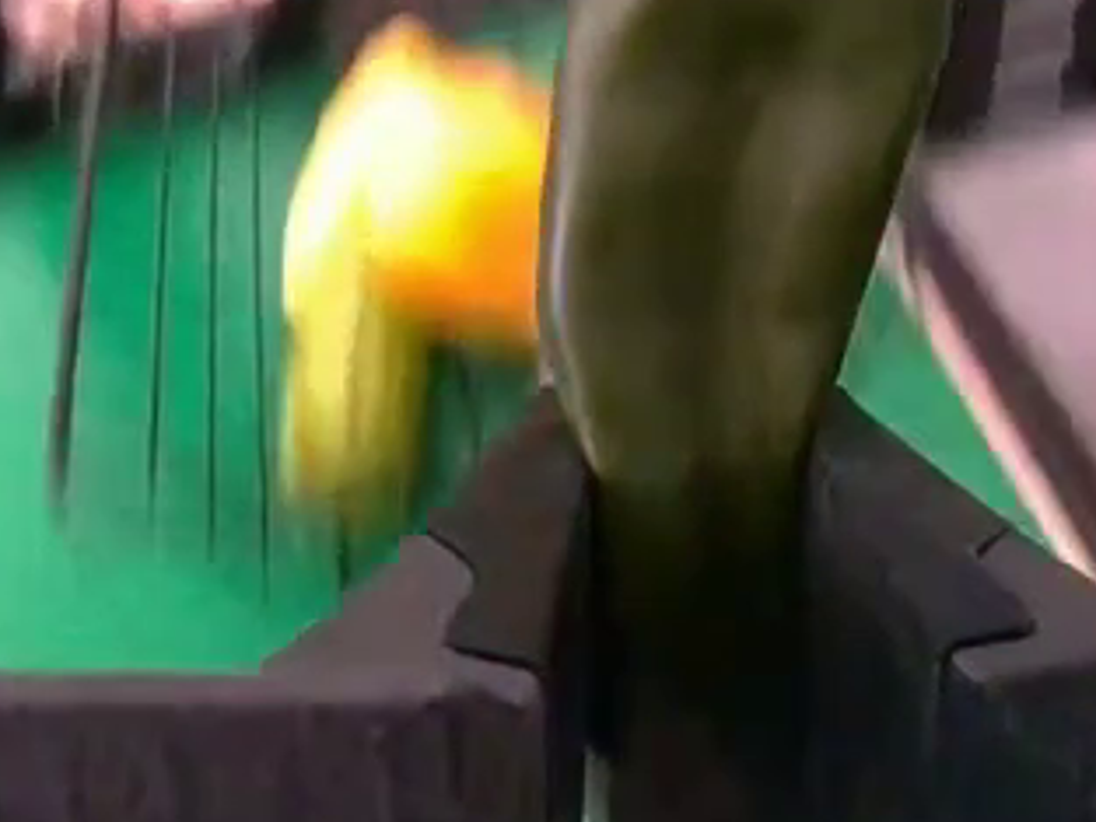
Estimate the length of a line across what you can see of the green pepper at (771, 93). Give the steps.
Actual size ≈ 2.6 cm
Endpoints: (562, 59), (918, 118)
Size in the image = √((918 − 562)² + (118 − 59)²) = 361 px
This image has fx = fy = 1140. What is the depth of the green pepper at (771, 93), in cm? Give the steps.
Distance from the camera = focal length × actual size ÷ size in the image = 1140 × 2.6 ÷ 361 = 8.2 cm
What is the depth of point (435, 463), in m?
0.388
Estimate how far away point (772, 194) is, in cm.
8.0
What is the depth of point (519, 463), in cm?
8.7
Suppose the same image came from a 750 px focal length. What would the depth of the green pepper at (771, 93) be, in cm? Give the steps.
Distance from the camera = focal length × actual size ÷ size in the image = 750 × 2.6 ÷ 361 = 5.4 cm
